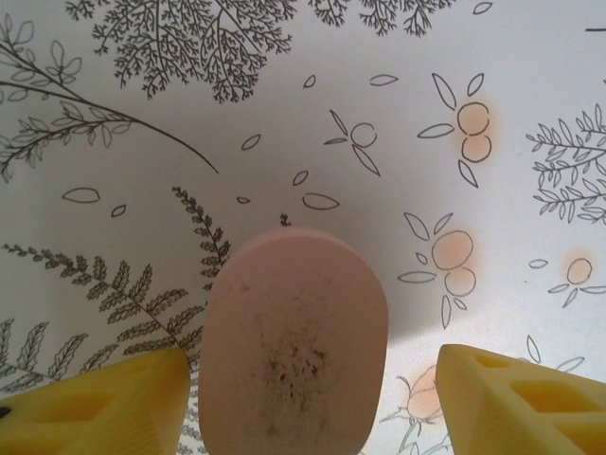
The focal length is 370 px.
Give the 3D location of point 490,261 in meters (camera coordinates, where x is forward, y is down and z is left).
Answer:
(0.108, 0.010, -0.054)

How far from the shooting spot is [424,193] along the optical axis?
0.337 feet

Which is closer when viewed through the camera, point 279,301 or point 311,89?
point 279,301

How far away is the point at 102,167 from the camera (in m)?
0.09

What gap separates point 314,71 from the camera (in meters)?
0.09

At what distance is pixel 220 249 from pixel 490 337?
85 millimetres

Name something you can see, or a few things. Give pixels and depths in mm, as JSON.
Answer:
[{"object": "pink case", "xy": [294, 351], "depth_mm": 76}, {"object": "flowered desk", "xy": [284, 114], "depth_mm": 95}]

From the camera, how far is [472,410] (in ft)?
0.24

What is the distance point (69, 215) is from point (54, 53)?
38 mm

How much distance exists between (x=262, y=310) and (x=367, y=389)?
1.15 inches

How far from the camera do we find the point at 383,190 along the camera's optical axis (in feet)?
0.33

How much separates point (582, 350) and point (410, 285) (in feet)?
0.21

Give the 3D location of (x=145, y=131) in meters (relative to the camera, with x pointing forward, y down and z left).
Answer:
(0.091, -0.024, 0.040)

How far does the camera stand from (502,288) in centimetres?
11.0

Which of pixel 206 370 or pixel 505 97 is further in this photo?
pixel 505 97

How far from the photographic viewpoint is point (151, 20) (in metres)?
0.09

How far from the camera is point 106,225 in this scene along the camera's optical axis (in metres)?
0.09
